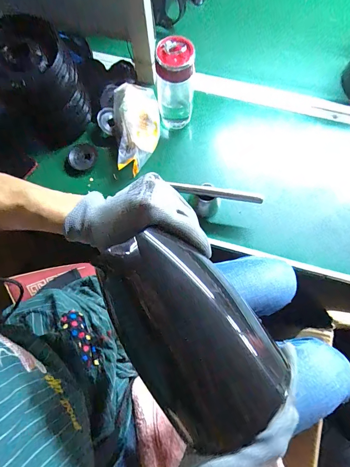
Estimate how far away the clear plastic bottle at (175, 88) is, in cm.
54.6
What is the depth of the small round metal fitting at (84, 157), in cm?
61.4
